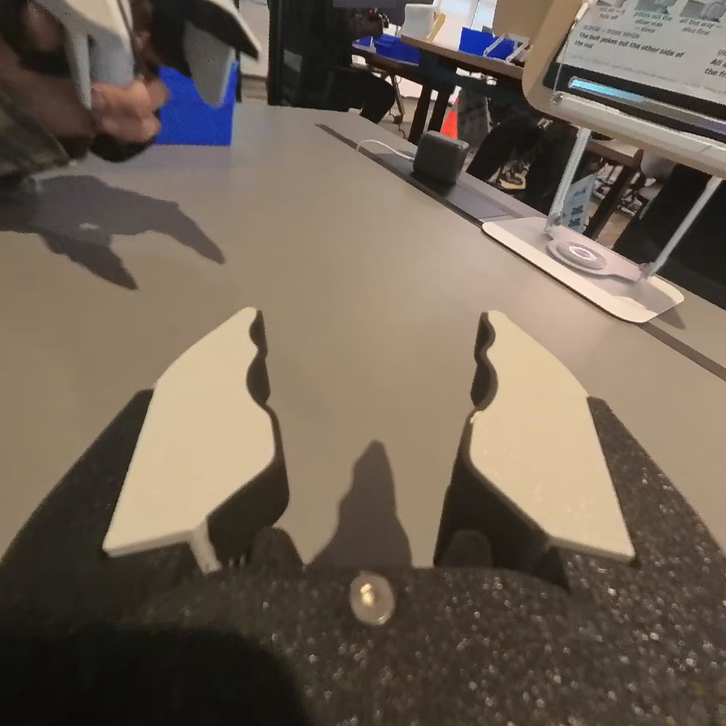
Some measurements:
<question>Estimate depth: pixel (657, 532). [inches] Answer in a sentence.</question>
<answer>From the lens, pixel (657, 532) is about 2.4 inches away.</answer>
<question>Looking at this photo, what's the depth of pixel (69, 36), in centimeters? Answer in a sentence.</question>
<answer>In camera coordinates, pixel (69, 36) has a depth of 17.0 centimeters.</answer>
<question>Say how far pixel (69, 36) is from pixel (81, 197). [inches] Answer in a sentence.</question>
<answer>The distance from pixel (69, 36) to pixel (81, 197) is 8.6 inches.</answer>
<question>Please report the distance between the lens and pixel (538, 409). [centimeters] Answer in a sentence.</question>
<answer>Pixel (538, 409) has a depth from the camera of 8.4 centimeters.</answer>
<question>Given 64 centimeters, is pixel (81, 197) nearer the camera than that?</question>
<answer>yes</answer>
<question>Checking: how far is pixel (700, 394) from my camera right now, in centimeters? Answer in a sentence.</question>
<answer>From the viewpoint of this photo, pixel (700, 394) is 31.4 centimeters away.</answer>
